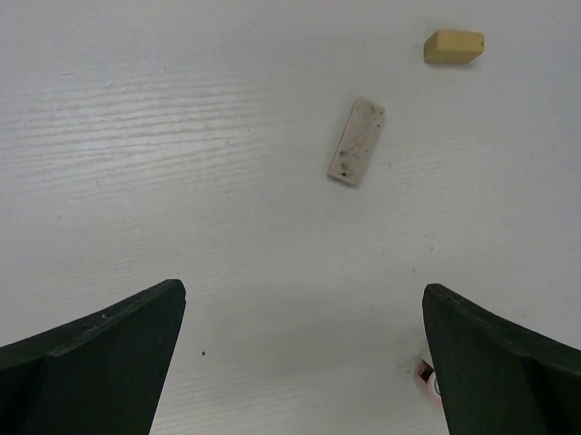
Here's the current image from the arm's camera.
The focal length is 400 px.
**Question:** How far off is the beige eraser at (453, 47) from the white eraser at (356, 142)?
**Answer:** 9 cm

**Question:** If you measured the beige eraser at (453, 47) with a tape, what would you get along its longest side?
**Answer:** 4 cm

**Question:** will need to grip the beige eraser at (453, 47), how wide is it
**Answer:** 2 cm

